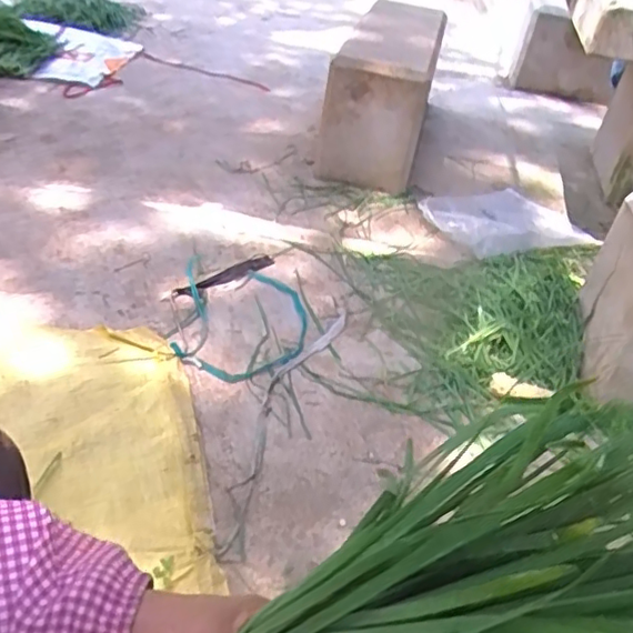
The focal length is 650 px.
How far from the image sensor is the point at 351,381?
1142 millimetres

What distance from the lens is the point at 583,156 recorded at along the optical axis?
2.330 m

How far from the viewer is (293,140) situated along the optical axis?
2090 millimetres

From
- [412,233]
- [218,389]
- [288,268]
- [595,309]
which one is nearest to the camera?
[218,389]

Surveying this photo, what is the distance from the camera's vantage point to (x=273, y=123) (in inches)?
89.80

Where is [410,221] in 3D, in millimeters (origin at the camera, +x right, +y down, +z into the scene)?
(252, -255, 1743)

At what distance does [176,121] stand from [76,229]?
2.940 ft

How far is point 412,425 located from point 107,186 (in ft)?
3.465

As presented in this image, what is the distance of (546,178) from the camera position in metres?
2.054

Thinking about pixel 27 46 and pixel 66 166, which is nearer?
pixel 66 166

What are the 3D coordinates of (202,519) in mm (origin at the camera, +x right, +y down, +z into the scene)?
(-152, 271, 868)

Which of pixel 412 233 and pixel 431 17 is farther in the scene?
pixel 431 17

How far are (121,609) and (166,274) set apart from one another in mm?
1076

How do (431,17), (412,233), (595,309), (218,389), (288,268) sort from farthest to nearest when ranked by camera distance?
1. (431,17)
2. (412,233)
3. (288,268)
4. (595,309)
5. (218,389)

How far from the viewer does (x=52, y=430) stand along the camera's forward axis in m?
0.954

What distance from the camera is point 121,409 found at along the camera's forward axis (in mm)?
1011

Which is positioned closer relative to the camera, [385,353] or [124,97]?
[385,353]

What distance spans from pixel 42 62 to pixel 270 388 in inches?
79.12

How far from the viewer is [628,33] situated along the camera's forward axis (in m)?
1.422

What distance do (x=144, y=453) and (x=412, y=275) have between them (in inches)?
29.43

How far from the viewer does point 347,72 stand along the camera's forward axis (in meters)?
1.723

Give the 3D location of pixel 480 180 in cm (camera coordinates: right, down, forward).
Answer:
(53.0, -44.1, 209.9)

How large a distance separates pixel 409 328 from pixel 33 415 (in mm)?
698
